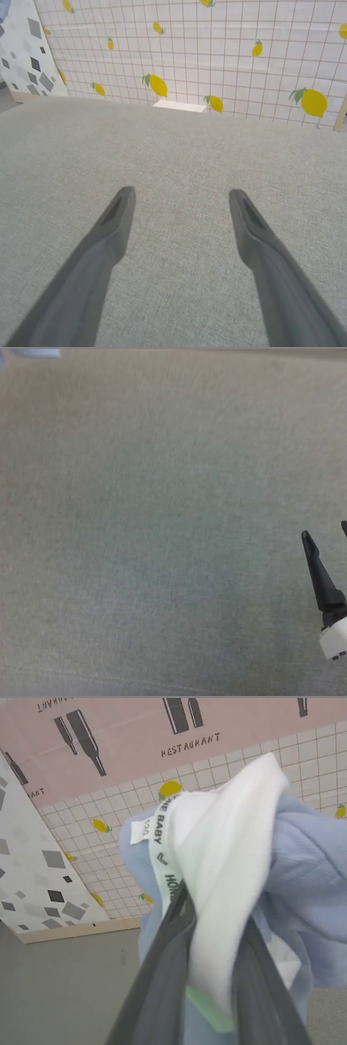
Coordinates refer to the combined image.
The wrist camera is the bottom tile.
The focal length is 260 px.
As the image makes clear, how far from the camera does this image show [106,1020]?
2.848 feet

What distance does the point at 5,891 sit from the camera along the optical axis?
45.98 inches

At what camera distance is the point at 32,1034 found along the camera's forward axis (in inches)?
36.85

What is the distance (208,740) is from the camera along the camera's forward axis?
0.69m

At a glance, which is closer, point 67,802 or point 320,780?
point 320,780

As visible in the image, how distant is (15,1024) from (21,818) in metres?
0.76

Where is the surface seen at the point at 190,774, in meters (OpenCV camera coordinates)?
(0.052, -0.286, 0.748)

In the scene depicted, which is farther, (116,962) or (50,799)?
(116,962)

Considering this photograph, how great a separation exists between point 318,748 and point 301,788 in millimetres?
112

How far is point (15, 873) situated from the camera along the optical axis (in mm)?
1092

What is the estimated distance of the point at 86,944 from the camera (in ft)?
4.00

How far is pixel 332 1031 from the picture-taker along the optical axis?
30.2 cm

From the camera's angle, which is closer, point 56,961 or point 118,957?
point 118,957

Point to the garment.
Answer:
(325, 885)

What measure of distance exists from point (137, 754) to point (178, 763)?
120 mm

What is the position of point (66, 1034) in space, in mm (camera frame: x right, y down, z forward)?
(-353, 544, 886)

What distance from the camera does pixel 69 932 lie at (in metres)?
1.27

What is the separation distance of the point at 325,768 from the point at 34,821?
0.95m
